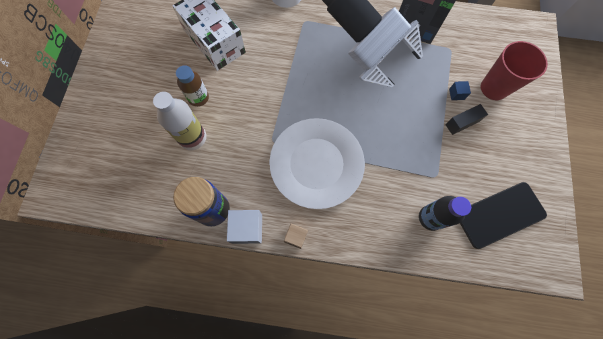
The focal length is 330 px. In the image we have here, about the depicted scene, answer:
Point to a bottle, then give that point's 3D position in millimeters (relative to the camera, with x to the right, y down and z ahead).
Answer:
(444, 212), at (232, 70, 537)

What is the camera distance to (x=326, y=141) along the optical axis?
2.191 feet

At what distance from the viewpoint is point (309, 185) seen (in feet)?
2.103

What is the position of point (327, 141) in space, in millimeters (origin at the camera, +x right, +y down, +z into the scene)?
(52, -56, 668)

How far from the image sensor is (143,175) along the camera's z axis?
65.1cm

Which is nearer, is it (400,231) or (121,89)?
(400,231)

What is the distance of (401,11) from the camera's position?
688 millimetres

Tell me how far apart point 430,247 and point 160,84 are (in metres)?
0.641

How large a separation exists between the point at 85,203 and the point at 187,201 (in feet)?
0.892

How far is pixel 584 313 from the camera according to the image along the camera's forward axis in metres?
1.280

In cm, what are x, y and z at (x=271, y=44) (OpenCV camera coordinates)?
(-6.7, -28.0, 74.1)

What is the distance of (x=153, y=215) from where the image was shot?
2.061ft

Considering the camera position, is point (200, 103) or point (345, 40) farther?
point (345, 40)

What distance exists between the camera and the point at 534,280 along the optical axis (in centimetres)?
60.0

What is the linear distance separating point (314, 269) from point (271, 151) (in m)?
0.806

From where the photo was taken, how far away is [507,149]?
67.3 centimetres

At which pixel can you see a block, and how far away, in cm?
(466, 119), 65.4 cm

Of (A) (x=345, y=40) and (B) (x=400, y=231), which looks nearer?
(B) (x=400, y=231)

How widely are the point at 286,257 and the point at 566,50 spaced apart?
168.7cm
